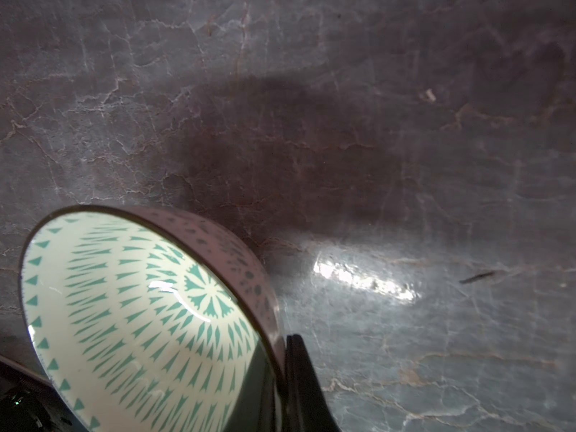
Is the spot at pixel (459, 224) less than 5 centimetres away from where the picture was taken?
no
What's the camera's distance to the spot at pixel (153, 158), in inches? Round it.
6
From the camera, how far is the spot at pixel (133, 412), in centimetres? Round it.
12
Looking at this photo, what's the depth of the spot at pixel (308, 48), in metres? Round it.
0.12
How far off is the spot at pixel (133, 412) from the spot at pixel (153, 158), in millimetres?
130
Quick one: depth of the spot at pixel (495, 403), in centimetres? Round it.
14
